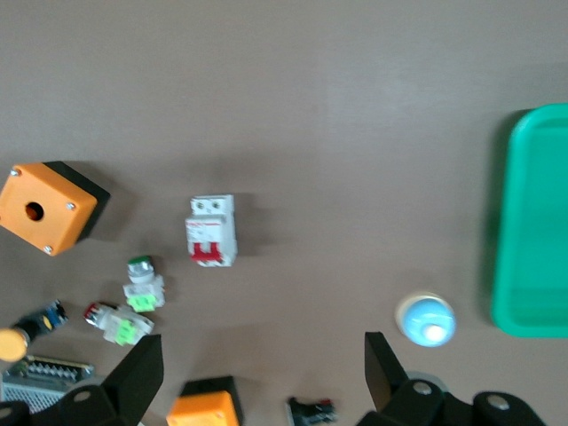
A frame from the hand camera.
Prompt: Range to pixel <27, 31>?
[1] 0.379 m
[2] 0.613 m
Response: 1

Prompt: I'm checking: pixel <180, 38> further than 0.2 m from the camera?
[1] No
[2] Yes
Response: 2

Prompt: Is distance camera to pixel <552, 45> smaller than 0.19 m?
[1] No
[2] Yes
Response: 1

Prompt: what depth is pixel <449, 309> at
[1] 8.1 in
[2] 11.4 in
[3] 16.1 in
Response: 3

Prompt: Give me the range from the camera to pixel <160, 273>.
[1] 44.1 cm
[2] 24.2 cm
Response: 1

